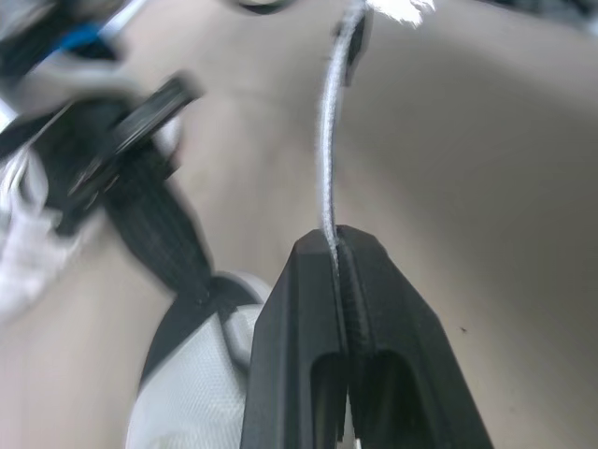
Based on this photo, what's the distance between the surface at <191, 137> and the surface at <349, 320>? A rough figure will do.
=> Estimated: 268 millimeters.
Given the surface at <191, 137> and the surface at <349, 320>, return the one farther from the camera.
=> The surface at <191, 137> lies farther out.
How far from the camera would you say the surface at <146, 226> is? A rough figure will do.
=> The surface at <146, 226> sits about 162 millimeters away.
What distance is the surface at <370, 296> from the camera at? A rough figure will do.
=> I'd say 65 millimeters.
